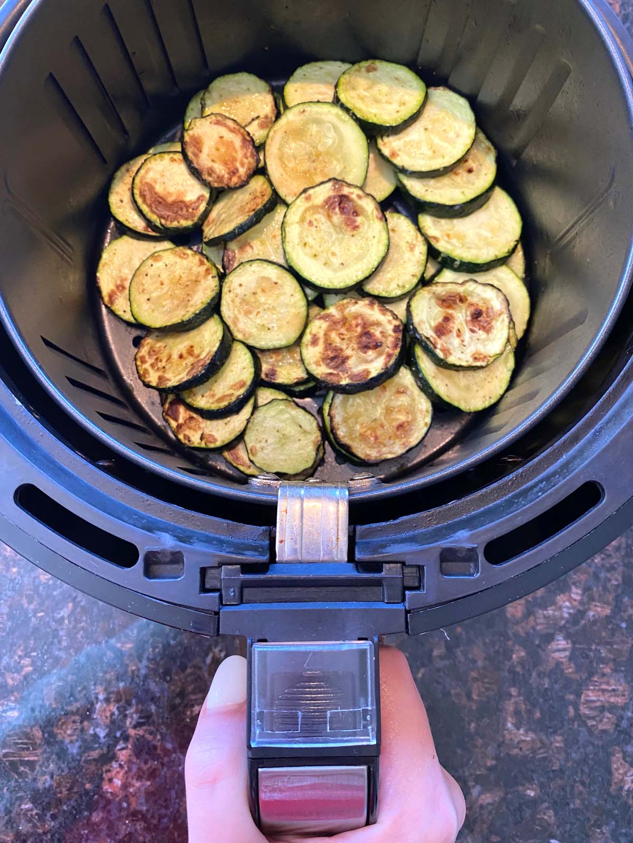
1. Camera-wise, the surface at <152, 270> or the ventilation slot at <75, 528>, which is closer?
the ventilation slot at <75, 528>
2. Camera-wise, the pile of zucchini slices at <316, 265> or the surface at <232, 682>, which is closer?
the surface at <232, 682>
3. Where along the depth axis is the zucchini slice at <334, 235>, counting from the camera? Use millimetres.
328 millimetres
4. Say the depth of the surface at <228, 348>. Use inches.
13.1 inches
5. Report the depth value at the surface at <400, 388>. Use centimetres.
33.0 centimetres
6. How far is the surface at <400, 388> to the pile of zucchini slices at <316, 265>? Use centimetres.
6.4 centimetres
